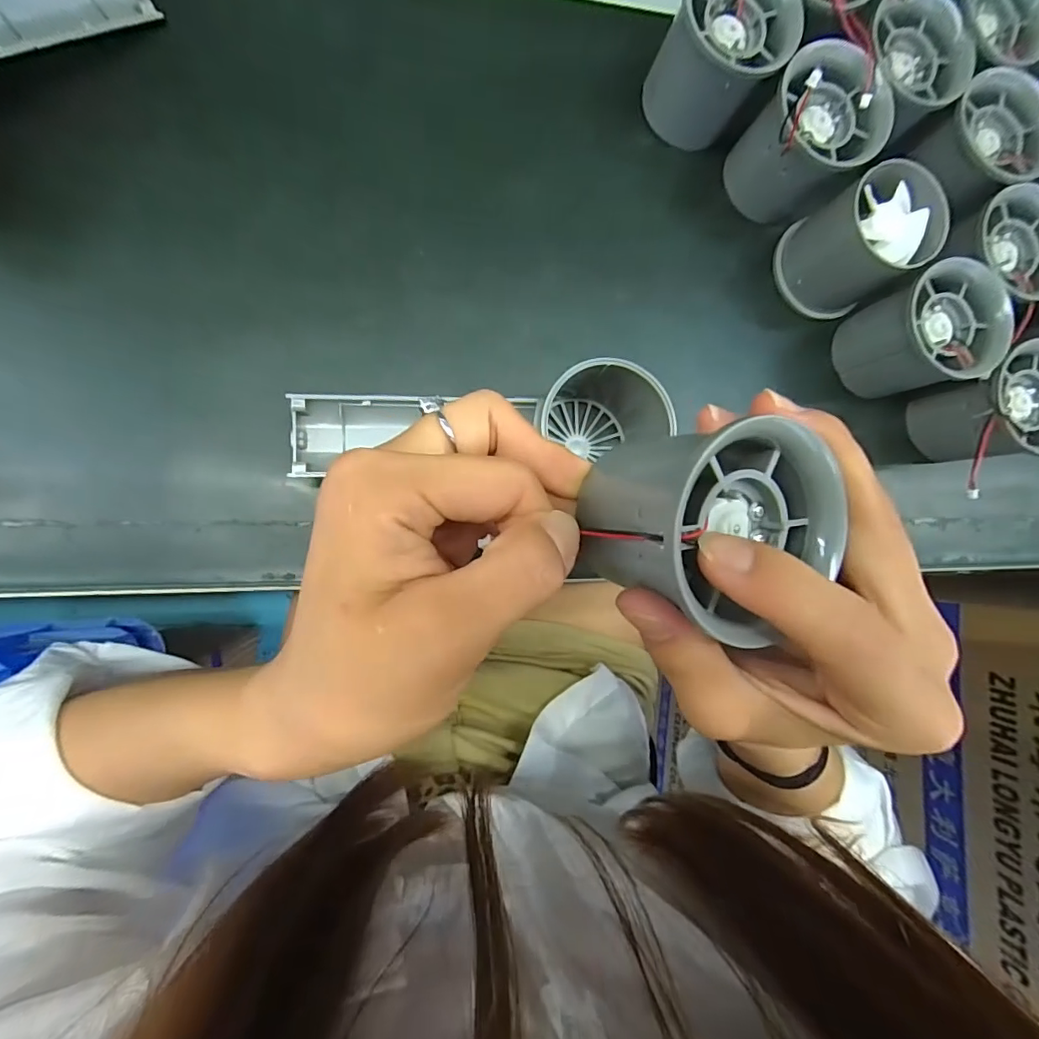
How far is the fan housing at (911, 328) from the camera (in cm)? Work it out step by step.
Edges: (848, 391), (1007, 291)
Physical span ≈ 9.7 cm
Span in the image = √((1007 - 848)² + (391 - 291)²) = 188 px
Focal length ≈ 500 px
Depth = focal length · physical span / span in the image = 500 · 9.7 / 188 = 25.8 cm
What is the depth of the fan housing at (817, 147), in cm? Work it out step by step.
Edges: (865, 52), (753, 222)
Physical span ≈ 10.0 cm
Span in the image = √((865 - 753)² + (222 - 52)²) = 204 px
Depth = focal length · physical span / span in the image = 500 · 10.0 / 204 = 24.5 cm
